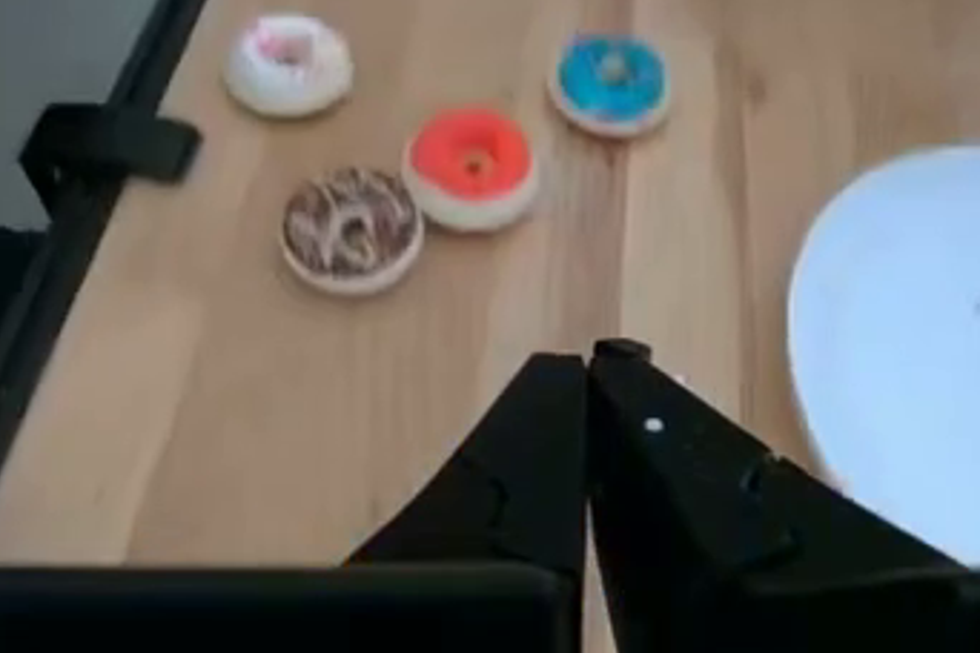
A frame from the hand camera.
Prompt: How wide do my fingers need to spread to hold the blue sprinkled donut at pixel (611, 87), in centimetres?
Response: Just about 4.4cm.

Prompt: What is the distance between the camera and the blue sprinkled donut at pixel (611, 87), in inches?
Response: 14.4in, roughly.

